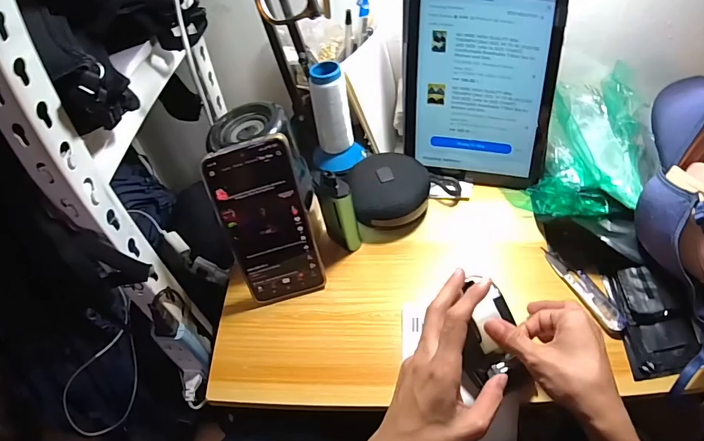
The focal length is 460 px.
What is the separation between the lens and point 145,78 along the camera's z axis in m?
0.400

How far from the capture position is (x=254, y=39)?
1.894 feet

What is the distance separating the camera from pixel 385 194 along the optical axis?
0.475 metres

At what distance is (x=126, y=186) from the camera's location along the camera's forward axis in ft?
2.098

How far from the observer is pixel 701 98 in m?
0.388

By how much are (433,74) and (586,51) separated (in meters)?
0.204

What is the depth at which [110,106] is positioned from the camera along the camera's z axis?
303 millimetres

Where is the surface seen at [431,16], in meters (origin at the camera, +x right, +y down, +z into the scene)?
(0.069, -0.209, 0.430)

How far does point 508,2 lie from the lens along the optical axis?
1.304 feet

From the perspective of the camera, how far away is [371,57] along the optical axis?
49.7 cm

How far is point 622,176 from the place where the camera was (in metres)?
0.442

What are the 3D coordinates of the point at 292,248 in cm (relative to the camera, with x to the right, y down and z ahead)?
(-5.6, 2.5, 42.9)

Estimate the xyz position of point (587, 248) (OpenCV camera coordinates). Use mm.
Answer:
(242, 24, 430)

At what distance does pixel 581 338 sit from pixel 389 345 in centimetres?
17.9

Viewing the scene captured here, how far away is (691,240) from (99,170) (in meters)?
0.506
